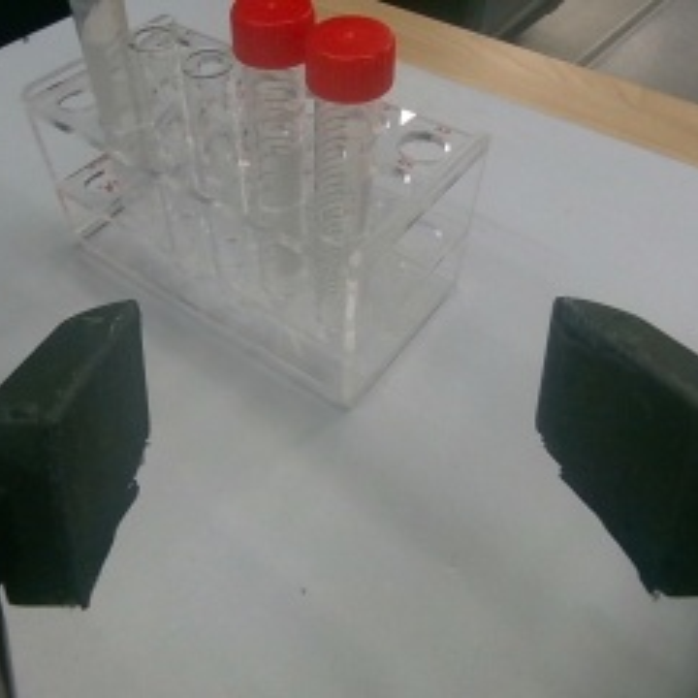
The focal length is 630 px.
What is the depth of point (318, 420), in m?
0.229
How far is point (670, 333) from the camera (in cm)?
25.1
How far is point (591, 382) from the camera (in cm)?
9.0
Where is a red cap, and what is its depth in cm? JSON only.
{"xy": [347, 65], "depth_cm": 14.0}
